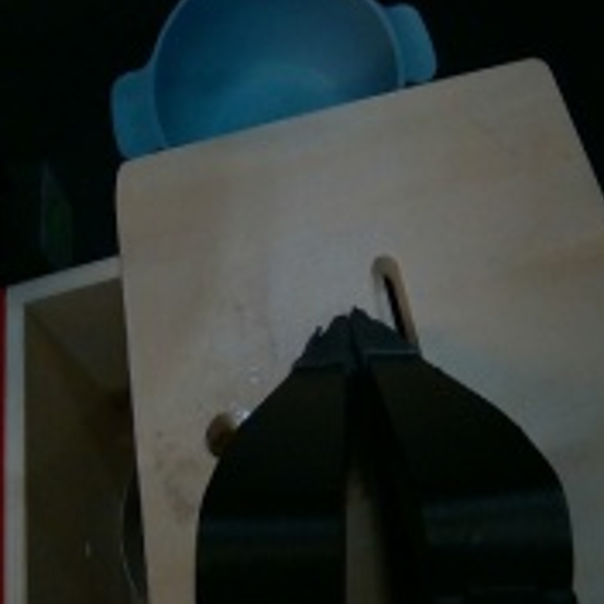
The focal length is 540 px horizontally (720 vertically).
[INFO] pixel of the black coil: Not in frame.
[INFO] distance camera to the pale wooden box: 15.1 cm.
